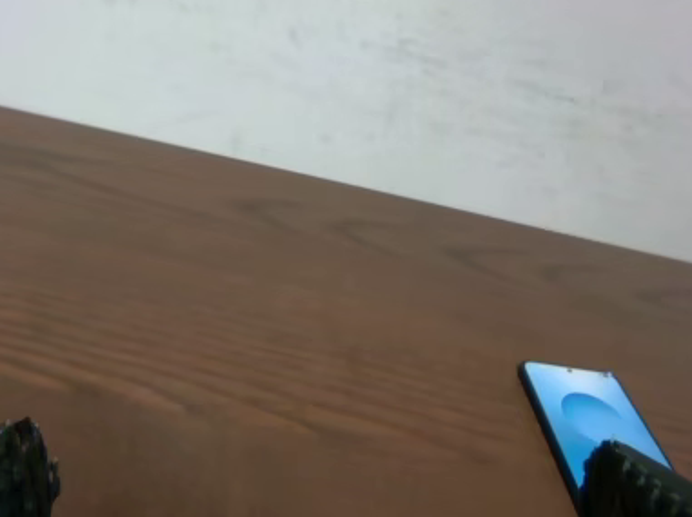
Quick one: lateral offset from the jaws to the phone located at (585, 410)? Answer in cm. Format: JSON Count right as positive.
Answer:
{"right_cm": 17.6}
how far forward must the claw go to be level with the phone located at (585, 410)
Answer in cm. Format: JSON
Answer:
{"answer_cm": 23.2}
